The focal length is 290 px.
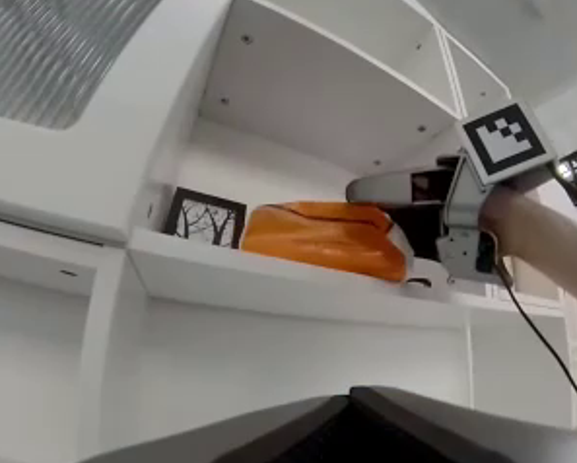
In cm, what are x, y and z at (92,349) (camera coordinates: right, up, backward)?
(-12.0, -6.8, -15.6)

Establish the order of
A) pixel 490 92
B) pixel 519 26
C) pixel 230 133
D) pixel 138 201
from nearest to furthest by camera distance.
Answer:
pixel 138 201 → pixel 230 133 → pixel 490 92 → pixel 519 26

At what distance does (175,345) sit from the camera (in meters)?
0.374

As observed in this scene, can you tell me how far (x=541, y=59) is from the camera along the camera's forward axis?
7.674ft

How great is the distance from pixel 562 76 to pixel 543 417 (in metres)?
4.030

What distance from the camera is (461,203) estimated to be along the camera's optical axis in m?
0.212

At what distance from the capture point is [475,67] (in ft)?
1.923

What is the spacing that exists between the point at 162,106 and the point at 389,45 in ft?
1.991

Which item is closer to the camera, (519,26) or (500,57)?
(519,26)

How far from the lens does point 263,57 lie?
0.377 m

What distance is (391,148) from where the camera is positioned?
0.524 m

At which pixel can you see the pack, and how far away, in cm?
(317, 232), 27.5 cm

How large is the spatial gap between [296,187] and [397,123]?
0.211 meters

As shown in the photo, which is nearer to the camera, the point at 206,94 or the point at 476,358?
the point at 206,94

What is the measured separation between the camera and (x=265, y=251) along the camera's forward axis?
26.8 cm

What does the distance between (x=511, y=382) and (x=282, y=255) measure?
23.76 inches

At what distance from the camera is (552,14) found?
1.833 m

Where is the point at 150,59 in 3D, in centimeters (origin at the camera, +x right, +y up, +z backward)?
(-11.6, 14.1, -21.9)
